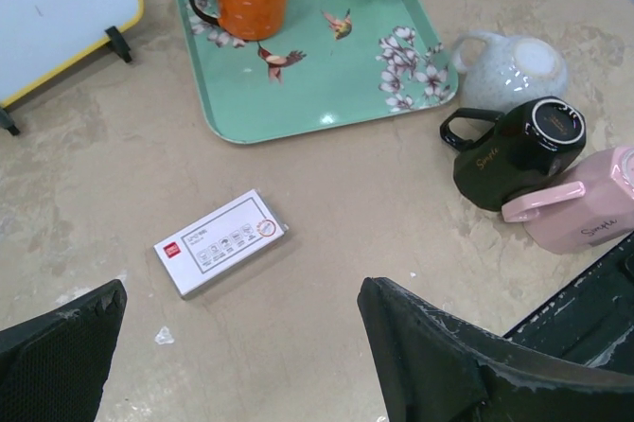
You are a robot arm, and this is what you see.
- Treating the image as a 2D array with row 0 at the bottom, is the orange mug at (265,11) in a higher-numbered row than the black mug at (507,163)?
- Yes.
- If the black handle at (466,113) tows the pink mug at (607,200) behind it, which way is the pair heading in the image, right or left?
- Left.
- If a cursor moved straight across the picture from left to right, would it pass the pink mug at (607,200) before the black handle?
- No.
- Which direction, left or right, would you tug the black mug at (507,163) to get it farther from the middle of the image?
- Right.
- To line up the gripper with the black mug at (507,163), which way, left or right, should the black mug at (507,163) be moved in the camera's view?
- Left.
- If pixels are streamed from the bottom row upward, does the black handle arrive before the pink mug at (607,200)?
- No.
